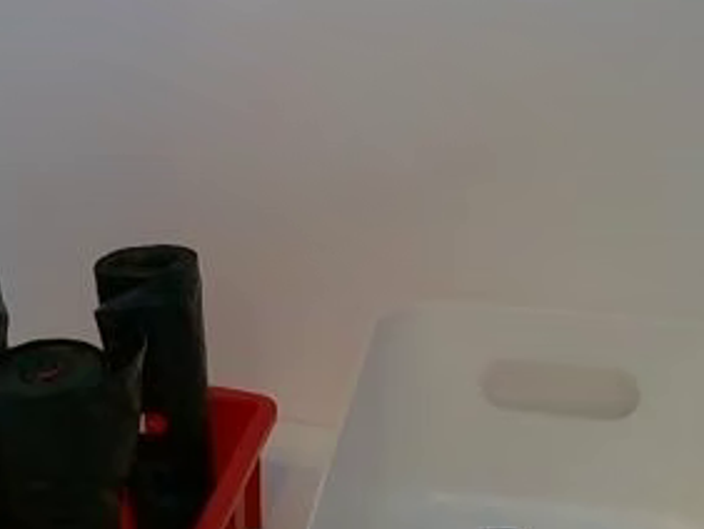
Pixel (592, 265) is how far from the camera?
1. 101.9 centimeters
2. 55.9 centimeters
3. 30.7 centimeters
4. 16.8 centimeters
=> 2. 55.9 centimeters
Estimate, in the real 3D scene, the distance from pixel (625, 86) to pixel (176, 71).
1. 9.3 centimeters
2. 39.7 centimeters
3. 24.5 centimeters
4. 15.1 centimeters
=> 3. 24.5 centimeters
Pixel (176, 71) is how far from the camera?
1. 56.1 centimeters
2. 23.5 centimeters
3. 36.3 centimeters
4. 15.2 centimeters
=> 1. 56.1 centimeters
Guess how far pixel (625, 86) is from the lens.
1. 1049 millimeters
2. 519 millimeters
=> 2. 519 millimeters
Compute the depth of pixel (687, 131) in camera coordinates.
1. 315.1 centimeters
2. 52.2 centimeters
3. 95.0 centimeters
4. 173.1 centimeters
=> 2. 52.2 centimeters
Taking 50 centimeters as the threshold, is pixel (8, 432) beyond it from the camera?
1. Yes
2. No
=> 2. No
